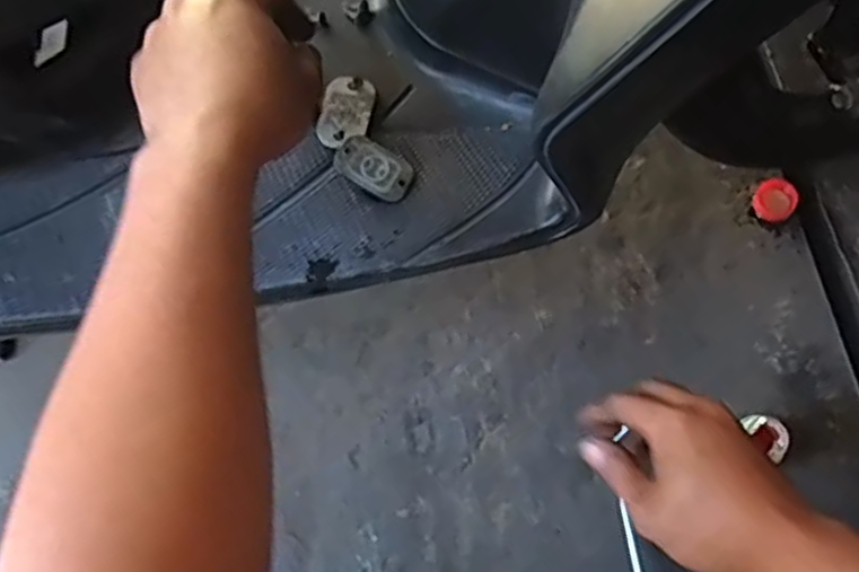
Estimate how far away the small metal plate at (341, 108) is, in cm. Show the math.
Edge pixels: (354, 76), (336, 150)
True size ≈ 4.9 cm
Size in pixels = √((354 − 336)² + (150 − 76)²) = 76 px
Focal length ≈ 760 px
Depth = focal length × true size ÷ size in pixels = 760 × 4.9 ÷ 76 = 49.0 cm
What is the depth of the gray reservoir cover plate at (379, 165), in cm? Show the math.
Edge pixels: (337, 148), (409, 188)
True size ≈ 5.1 cm
Size in pixels = √((409 − 337)² + (188 − 148)²) = 82 px
Depth = focal length × true size ÷ size in pixels = 760 × 5.1 ÷ 82 = 47.3 cm
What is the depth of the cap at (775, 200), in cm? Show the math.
Edge pixels: (751, 200), (800, 200)
True size ≈ 4.5 cm
Size in pixels = 800 − 751 = 49 px
Depth = focal length × true size ÷ size in pixels = 760 × 4.5 ÷ 49 = 69.8 cm
